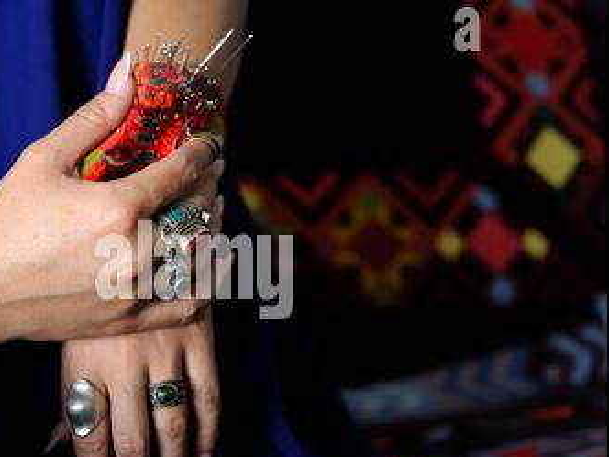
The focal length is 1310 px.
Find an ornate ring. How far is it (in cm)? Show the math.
Location: (85, 406)
Endpoints: (83, 378), (87, 435)
Span in the image = √((87 − 83)² + (435 − 378)²) = 57 px
Real span ≈ 3.0 cm
Distance = focal length × real span ÷ span in the image = 1310 × 3.0 ÷ 57 = 68.9 cm
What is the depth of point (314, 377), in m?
0.824
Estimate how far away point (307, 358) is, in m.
0.823
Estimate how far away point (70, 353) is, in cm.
69.1
